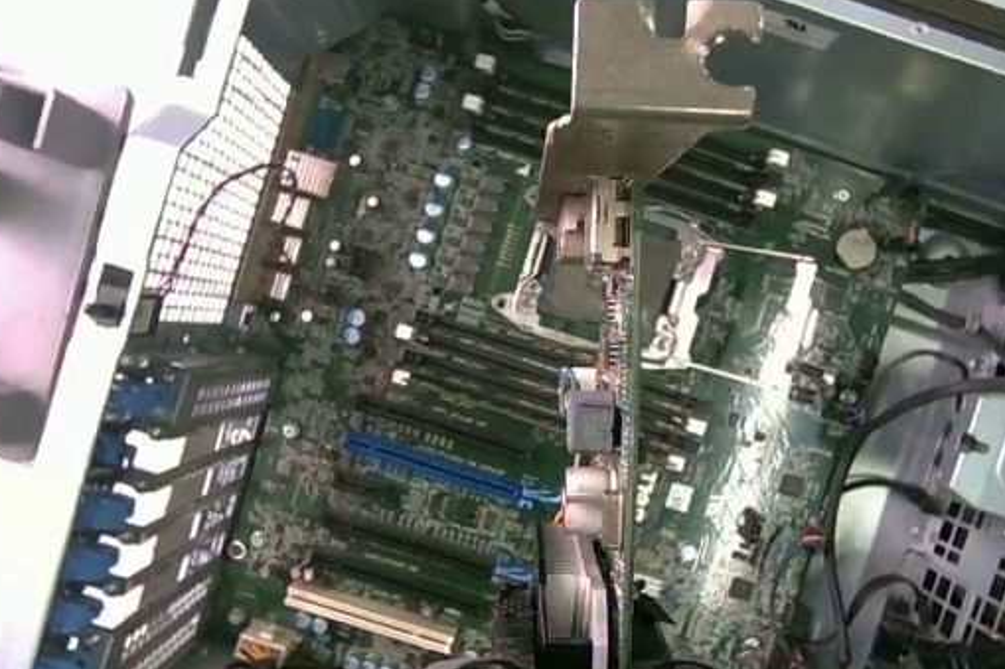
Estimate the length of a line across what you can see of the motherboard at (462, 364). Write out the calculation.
True size ≈ 29.2 cm
Edge pixels: (264, 306), (826, 472)
Size in pixels = √((826 − 264)² + (472 − 306)²) = 586 px
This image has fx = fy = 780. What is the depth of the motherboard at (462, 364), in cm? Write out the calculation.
Depth = focal length × true size / size in pixels = 780 × 29.2 / 586 = 38.9 cm
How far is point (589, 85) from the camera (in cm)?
10.4
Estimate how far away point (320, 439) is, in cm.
39.2
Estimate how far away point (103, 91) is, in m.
0.398
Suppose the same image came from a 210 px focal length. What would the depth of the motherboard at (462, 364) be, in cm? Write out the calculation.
Depth = focal length × true size / size in pixels = 210 × 29.2 / 586 = 10.5 cm
